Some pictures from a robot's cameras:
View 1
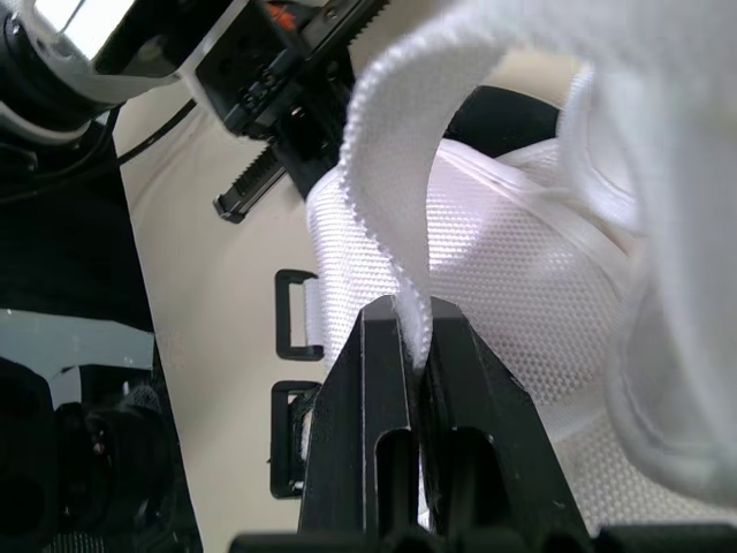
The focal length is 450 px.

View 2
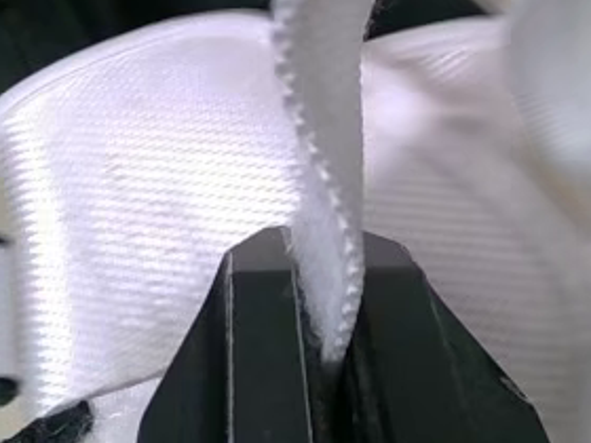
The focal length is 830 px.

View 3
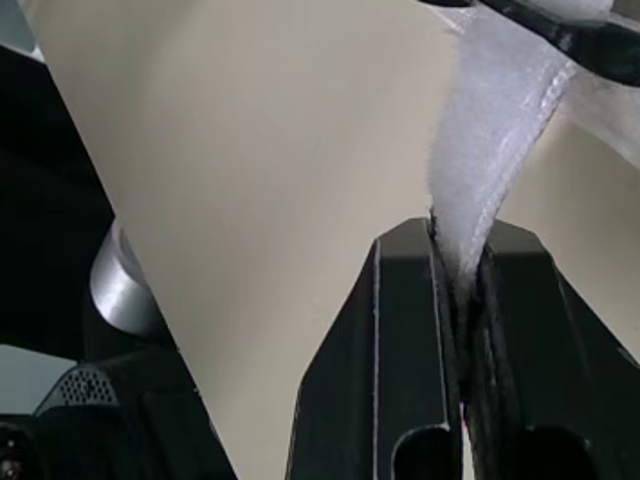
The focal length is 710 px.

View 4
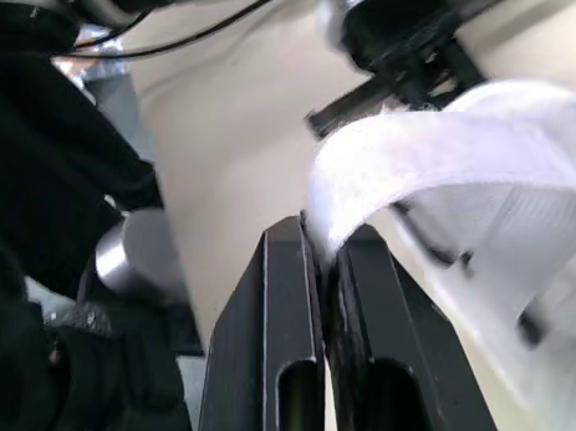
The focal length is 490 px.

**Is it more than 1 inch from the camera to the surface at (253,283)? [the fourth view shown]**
Yes.

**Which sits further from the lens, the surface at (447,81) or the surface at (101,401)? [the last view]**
surface at (101,401)

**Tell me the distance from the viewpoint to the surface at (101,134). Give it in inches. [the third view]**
9.5

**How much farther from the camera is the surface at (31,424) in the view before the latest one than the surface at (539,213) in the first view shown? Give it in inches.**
6.8

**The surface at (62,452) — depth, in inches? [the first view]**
11.1

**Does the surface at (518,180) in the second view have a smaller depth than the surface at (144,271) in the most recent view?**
Yes.

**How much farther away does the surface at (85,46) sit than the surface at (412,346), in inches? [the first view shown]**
1.5

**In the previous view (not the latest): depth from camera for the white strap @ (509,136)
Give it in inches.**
2.9

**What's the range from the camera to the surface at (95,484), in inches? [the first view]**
11.5

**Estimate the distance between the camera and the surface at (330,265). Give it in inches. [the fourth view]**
3.1

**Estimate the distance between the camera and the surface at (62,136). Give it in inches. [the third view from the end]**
5.1

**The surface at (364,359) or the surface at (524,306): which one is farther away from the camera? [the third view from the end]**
surface at (524,306)

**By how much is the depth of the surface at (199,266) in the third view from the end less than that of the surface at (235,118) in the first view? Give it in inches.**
1.0

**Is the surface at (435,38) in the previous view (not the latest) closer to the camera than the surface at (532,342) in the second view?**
No.

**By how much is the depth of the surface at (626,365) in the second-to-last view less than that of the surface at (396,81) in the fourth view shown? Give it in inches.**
5.5

